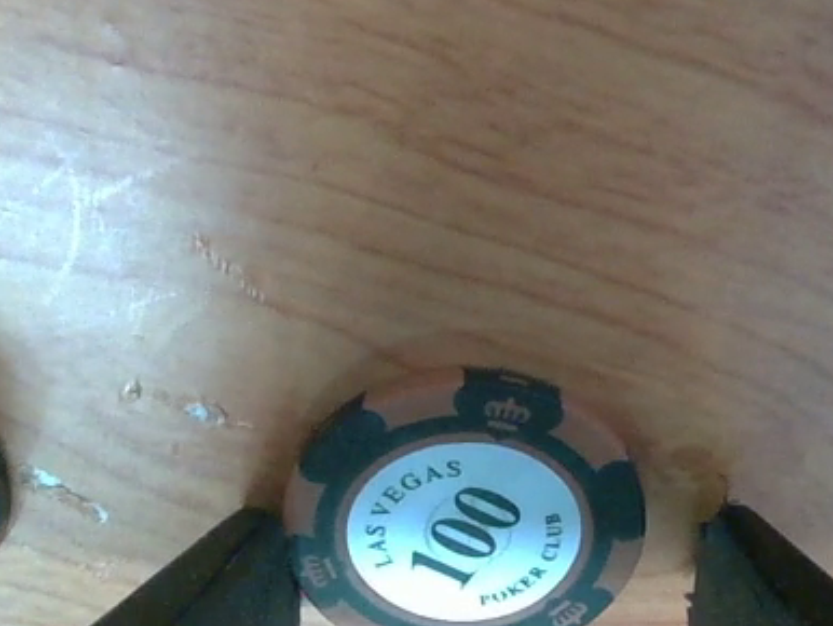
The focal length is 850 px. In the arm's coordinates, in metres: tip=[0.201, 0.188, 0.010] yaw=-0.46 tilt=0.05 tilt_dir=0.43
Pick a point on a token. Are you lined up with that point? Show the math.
Token: at (465, 510)
Spot straight below the gripper: (491, 551)
Gap right in the image ≈ -0.003 m
Gap up in the image ≈ 0.009 m
Image right, in the arm's axes = (cos(yaw), sin(yaw)) = (cos(-0.46), sin(-0.46)) = (0.896, -0.444)
Image up, in the arm's axes = (-sin(yaw), cos(yaw)) = (0.444, 0.896)
Move = gap right × image right + gap up × image up = -0.003 × (0.896, -0.444) + 0.009 × (0.444, 0.896) = (0.001, 0.009) m
Target = tip + move = (0.201, 0.188) + (0.001, 0.009) = (0.202, 0.197) m
Length of the move = √(0.001² + 0.009²) = 0.009 m
Lined up (within 0.02 m)? 0.009 < 0.02, so yes
